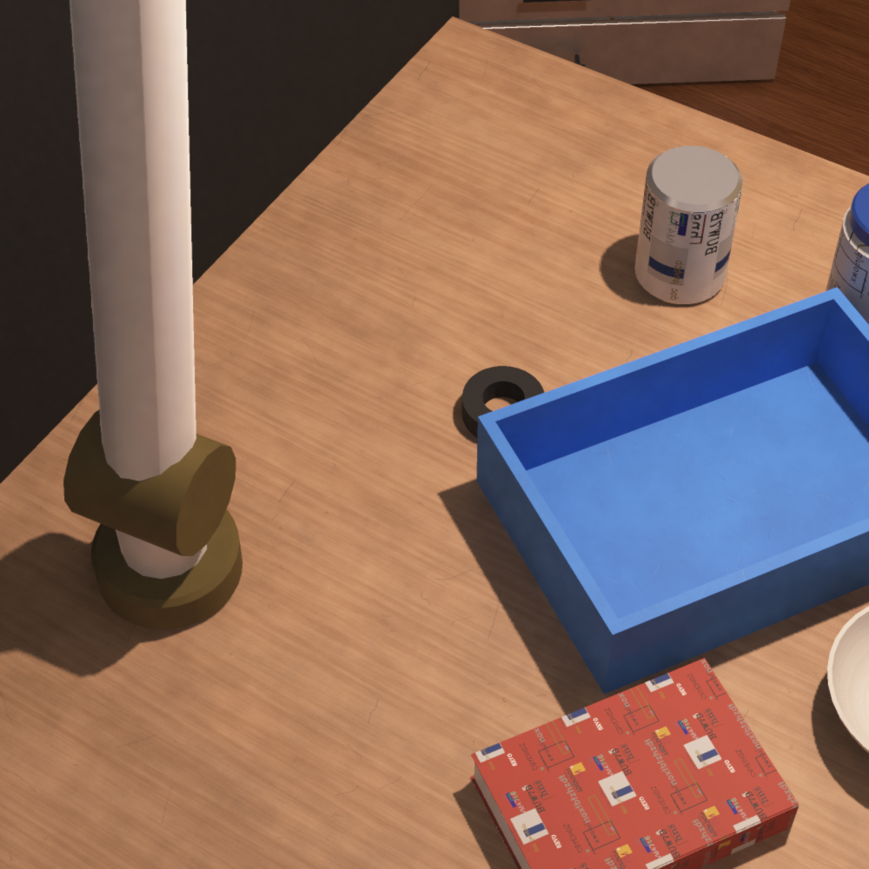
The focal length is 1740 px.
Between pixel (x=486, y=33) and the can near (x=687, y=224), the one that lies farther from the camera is pixel (x=486, y=33).
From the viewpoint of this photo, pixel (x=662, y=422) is 1.3 m away.
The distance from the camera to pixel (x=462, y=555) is 1.2 m.
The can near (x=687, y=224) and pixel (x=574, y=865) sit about 0.5 m from each other.
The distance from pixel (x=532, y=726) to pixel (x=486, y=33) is 0.7 m.
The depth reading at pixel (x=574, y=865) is 1.1 m.
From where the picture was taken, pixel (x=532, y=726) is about 1.2 m away.
